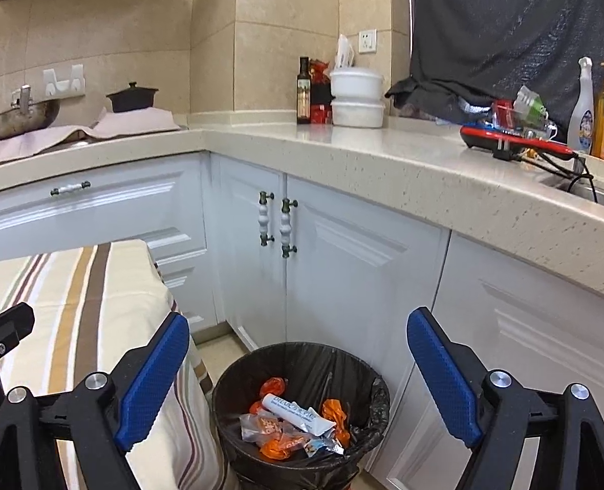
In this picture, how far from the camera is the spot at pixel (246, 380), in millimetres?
529 millimetres.

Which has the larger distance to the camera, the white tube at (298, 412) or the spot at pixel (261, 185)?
The spot at pixel (261, 185).

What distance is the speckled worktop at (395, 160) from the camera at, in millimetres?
341 millimetres.

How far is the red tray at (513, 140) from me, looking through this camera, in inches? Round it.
18 inches.

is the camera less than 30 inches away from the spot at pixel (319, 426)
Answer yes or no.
Yes.

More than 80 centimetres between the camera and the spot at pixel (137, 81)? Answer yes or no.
Yes.

